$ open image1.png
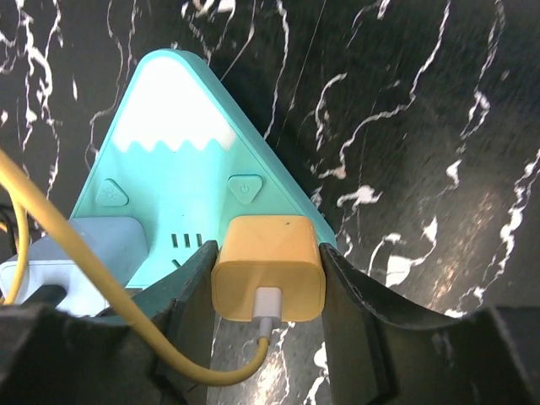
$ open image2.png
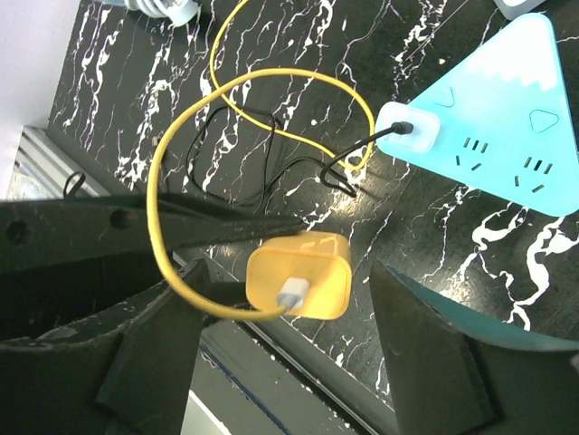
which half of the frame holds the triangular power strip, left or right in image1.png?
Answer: left
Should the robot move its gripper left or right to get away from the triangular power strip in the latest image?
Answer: left
